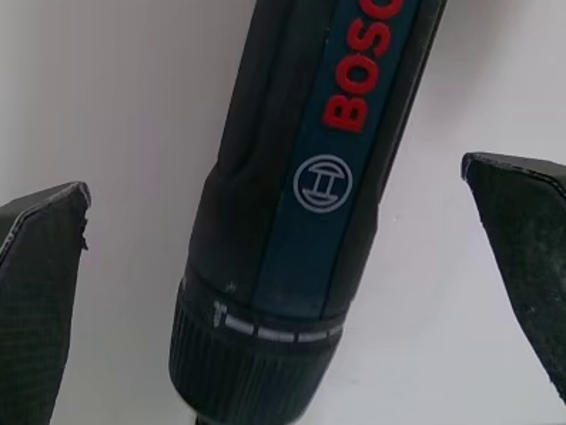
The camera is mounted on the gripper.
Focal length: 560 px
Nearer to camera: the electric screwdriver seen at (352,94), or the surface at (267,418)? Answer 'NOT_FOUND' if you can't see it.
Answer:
electric screwdriver seen at (352,94)
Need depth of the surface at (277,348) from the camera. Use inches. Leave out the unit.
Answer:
4.3
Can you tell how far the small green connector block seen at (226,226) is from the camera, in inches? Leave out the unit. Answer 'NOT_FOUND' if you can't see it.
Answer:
NOT_FOUND
